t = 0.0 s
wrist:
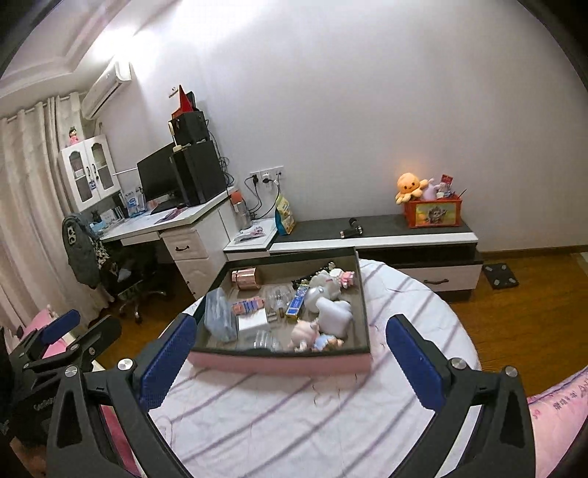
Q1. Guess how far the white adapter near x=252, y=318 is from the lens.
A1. Approximately 0.363 metres

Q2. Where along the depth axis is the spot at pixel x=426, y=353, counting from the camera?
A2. Approximately 0.071 metres

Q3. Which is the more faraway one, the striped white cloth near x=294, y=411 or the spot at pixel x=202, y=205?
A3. The spot at pixel x=202, y=205

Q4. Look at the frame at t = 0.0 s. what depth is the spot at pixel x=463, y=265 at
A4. Approximately 0.942 metres

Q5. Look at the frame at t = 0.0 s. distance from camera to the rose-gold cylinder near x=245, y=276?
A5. Approximately 0.448 metres

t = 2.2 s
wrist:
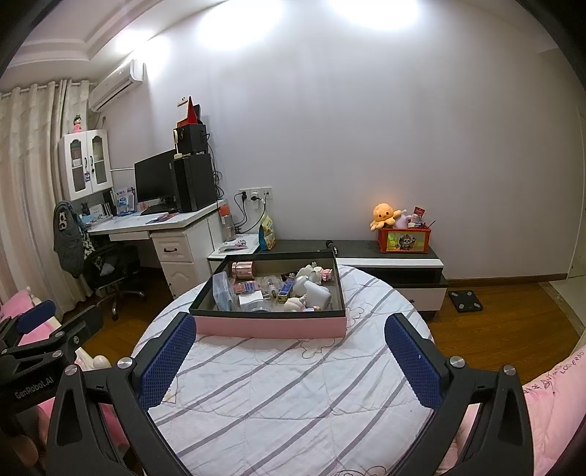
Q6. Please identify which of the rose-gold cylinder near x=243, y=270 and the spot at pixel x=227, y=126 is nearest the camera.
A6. The rose-gold cylinder near x=243, y=270

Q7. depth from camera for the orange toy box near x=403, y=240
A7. Approximately 1.246 metres

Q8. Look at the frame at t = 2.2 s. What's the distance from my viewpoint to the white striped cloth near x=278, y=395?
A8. Approximately 0.264 metres

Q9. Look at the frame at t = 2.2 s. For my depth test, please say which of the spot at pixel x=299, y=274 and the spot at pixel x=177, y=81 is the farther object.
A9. The spot at pixel x=177, y=81

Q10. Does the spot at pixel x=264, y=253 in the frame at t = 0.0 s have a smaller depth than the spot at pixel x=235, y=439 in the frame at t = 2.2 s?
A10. No

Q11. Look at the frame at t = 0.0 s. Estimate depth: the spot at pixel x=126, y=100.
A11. Approximately 1.325 metres

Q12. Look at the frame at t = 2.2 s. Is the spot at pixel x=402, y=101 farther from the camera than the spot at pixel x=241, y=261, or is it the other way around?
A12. The spot at pixel x=402, y=101

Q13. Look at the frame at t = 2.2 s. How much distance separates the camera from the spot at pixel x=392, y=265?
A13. Approximately 1.157 metres

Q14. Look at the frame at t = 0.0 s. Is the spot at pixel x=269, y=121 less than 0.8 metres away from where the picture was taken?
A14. No

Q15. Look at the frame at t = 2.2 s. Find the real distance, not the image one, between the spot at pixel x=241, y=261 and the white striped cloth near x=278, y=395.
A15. Approximately 0.351 metres

